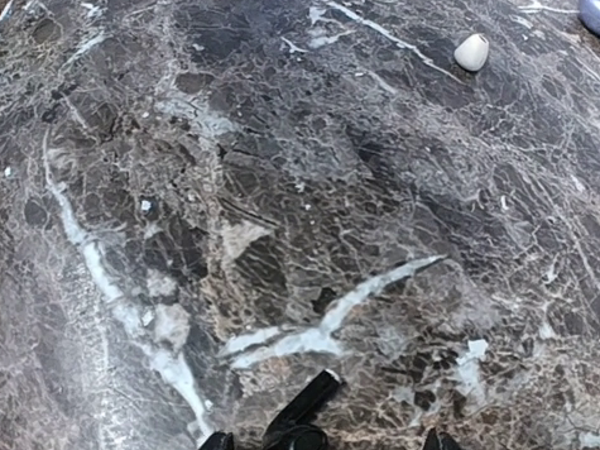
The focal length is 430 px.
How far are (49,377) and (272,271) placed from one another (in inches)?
2.94

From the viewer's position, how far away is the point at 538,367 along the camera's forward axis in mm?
109

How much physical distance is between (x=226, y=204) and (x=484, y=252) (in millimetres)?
86

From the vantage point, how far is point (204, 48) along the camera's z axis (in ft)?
0.64

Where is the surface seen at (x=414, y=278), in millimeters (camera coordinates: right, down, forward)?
(34, 16, 126)

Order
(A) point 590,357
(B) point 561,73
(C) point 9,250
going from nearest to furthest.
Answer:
1. (A) point 590,357
2. (C) point 9,250
3. (B) point 561,73

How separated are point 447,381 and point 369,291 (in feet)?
0.11

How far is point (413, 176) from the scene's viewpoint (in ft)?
0.49

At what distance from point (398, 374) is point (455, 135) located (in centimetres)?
9.9

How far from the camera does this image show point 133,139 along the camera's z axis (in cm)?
15.9

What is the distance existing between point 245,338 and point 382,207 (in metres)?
0.06

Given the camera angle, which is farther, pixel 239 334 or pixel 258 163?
pixel 258 163

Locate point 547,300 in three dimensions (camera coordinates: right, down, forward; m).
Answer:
(0.079, 0.024, 0.121)

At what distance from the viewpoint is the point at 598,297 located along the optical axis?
12.1 centimetres

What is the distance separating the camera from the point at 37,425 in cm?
9.8

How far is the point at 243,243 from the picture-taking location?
0.13 m

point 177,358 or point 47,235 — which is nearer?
point 177,358

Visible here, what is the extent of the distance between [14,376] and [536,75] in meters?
0.26

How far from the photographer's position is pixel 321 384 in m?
0.11

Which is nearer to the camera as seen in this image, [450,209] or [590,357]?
[590,357]

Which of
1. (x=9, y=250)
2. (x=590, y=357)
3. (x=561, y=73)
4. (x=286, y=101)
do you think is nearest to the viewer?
(x=590, y=357)

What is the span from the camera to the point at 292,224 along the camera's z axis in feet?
0.45

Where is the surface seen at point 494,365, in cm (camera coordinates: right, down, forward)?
(5.5, 4.0, 11.0)
